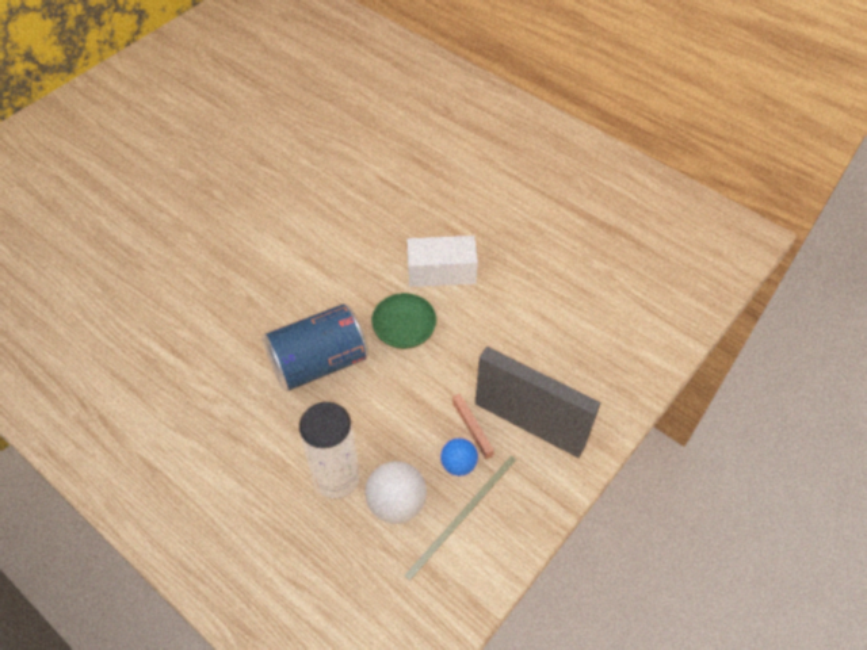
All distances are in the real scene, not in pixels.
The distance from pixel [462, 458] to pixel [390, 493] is 3.7 inches.
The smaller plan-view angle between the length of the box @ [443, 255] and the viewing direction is 86°.
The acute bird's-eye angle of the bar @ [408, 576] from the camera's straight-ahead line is 40°.
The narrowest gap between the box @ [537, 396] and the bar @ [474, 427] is 0.5 inches.
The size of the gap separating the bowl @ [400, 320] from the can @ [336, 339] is 0.8 inches.
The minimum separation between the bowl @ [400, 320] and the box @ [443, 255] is 1.0 inches.
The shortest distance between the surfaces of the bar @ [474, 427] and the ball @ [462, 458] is 0.4 inches.
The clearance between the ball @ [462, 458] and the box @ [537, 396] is 2.2 inches.
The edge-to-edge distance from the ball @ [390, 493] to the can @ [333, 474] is 0.6 inches.
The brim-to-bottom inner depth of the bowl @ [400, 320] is 0.8 inches.
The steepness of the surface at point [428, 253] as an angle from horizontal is 0°.
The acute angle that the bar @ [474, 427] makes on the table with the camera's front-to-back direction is 27°.
